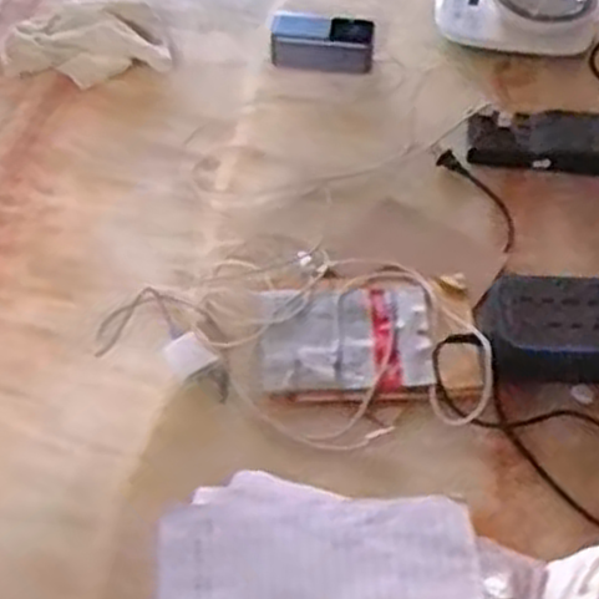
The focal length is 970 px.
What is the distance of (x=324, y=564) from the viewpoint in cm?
79.6

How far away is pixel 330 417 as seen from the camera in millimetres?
920

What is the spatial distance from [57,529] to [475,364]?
1.348 ft

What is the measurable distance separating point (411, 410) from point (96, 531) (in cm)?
30.5

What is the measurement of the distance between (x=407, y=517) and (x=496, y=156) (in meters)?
0.449

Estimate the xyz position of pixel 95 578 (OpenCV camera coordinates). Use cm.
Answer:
(-17.4, 23.6, 84.4)

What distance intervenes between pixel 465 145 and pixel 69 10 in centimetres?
54.1

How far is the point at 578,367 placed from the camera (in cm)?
91.9

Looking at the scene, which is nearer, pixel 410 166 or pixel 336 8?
pixel 410 166

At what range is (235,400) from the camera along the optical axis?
3.026ft

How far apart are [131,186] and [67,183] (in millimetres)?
73

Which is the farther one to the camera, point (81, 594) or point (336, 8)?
point (336, 8)

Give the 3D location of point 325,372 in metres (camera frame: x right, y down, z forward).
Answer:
(0.025, 0.070, 0.941)

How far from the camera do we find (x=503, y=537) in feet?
2.847

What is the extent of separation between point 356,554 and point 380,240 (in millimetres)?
356

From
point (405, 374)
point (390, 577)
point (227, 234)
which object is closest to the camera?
point (390, 577)

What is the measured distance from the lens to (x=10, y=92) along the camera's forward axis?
1.177m

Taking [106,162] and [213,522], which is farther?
[106,162]

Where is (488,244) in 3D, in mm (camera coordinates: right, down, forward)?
(203, -59, 1038)

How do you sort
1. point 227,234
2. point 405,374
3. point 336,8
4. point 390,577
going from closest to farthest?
point 390,577
point 405,374
point 227,234
point 336,8

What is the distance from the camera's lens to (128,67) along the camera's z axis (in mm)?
1192

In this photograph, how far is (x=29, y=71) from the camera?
1.194 meters

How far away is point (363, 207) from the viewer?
106.1 centimetres
